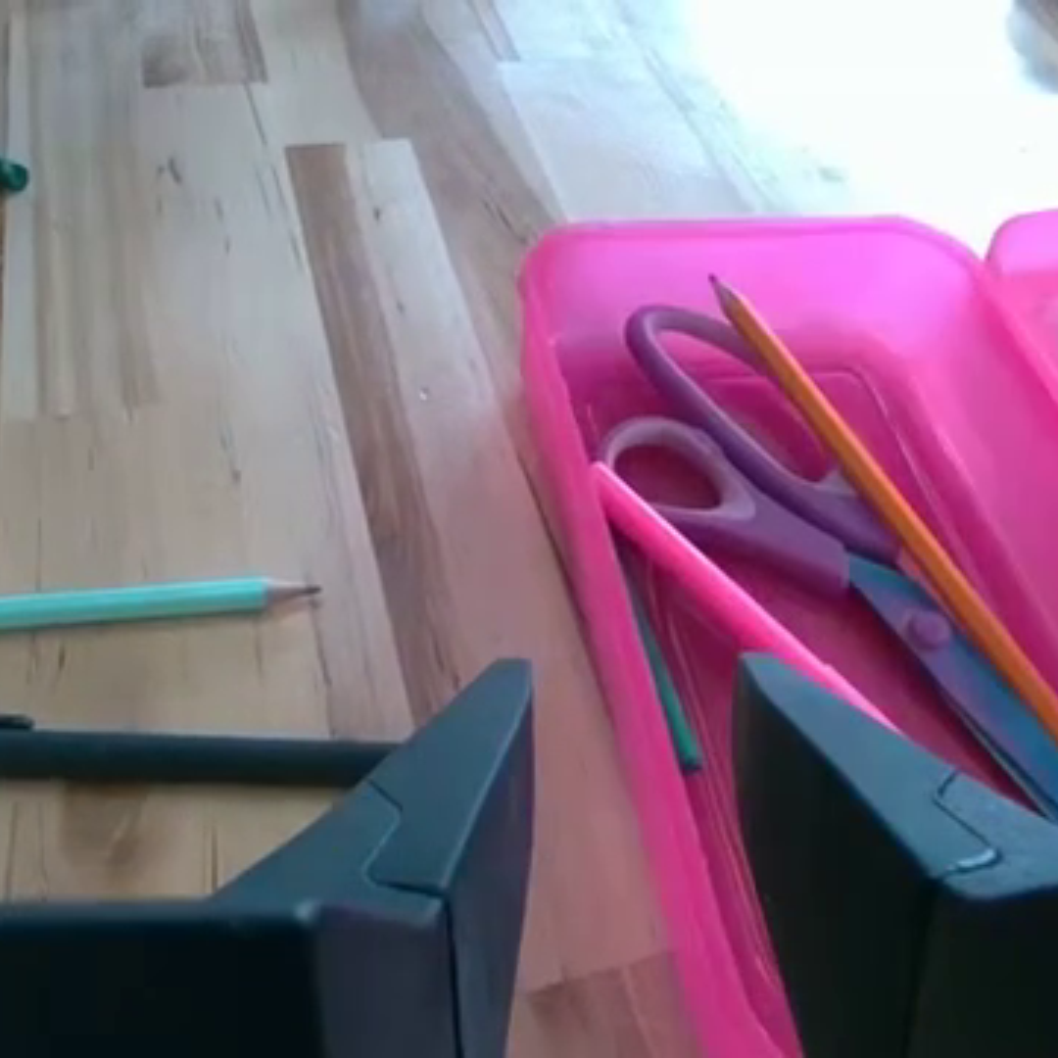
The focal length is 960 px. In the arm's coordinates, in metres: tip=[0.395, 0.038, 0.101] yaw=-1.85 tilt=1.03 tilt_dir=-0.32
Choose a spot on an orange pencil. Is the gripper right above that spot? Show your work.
Orange pencil: at (938, 559)
Spot straight below the gripper: (551, 942)
Gap right in the picture ~ 0.098 m
Gap up in the picture ~ 0.090 m
Picture right, in the arm's axes = (cos(yaw), sin(yaw)) = (cos(-1.85), sin(-1.85)) = (-0.276, -0.961)
Picture up, in the arm's axes = (-sin(yaw), cos(yaw)) = (0.961, -0.276)
Move = gap right * picture right + gap up * picture up = 0.098 * (-0.276, -0.961) + 0.090 * (0.961, -0.276) = (0.059, -0.119) m
New position = tip + move = (0.395, 0.038) + (0.059, -0.119) = (0.454, -0.081) m
Distance to move = sqrt(0.059**2 + (-0.119)**2) = 0.133 m
Lined up (within 0.02 m)? 0.133 >= 0.02, so no
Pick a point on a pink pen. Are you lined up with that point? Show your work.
Pink pen: at (724, 601)
Spot straight below the gripper: (551, 942)
Gap right in the picture ~ 0.040 m
Gap up in the picture ~ 0.074 m
Picture right, in the arm's axes = (cos(yaw), sin(yaw)) = (cos(-1.85), sin(-1.85)) = (-0.276, -0.961)
Picture up, in the arm's axes = (-sin(yaw), cos(yaw)) = (0.961, -0.276)
Move = gap right * picture right + gap up * picture up = 0.040 * (-0.276, -0.961) + 0.074 * (0.961, -0.276) = (0.060, -0.059) m
New position = tip + move = (0.395, 0.038) + (0.060, -0.059) = (0.455, -0.021) m
Distance to move = sqrt(0.060**2 + (-0.059)**2) = 0.084 m
Lined up (within 0.02 m)? 0.084 >= 0.02, so no
